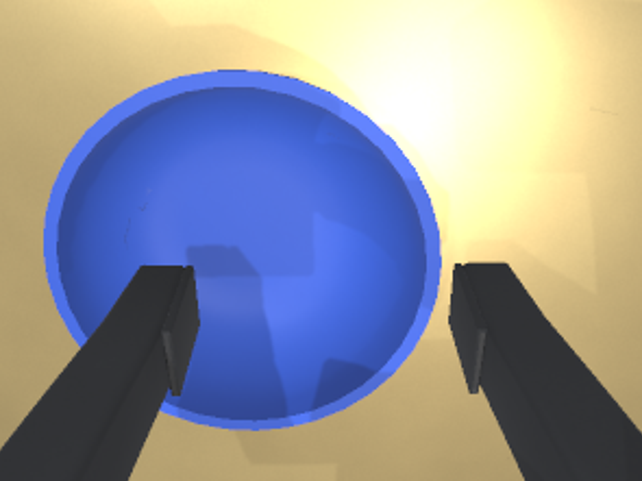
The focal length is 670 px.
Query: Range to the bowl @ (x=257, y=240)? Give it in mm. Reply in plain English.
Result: Around 153mm.
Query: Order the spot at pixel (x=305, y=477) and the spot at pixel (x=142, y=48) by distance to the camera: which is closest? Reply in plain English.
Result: The spot at pixel (x=142, y=48) is nearer the lens.
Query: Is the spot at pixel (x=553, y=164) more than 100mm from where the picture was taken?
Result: yep
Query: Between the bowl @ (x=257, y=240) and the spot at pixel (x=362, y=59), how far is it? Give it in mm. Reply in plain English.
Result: Straight line: 47mm.
